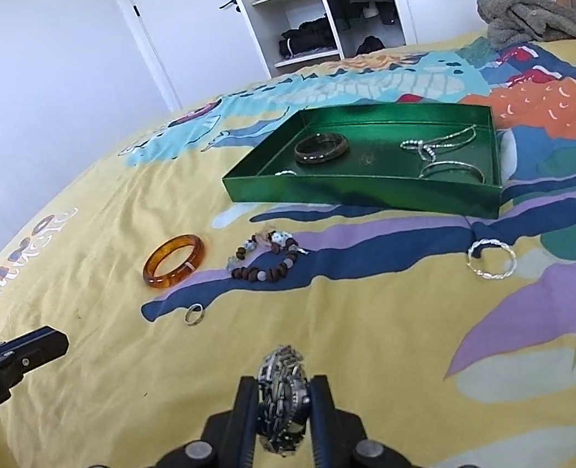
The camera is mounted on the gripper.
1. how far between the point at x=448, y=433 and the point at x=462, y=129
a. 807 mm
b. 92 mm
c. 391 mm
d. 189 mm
c
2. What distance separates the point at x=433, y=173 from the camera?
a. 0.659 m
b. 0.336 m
b
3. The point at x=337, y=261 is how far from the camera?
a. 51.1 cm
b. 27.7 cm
b
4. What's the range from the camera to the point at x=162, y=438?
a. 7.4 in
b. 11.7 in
a
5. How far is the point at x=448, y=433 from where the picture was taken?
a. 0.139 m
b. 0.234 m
a
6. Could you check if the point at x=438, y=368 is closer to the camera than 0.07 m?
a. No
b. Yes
a
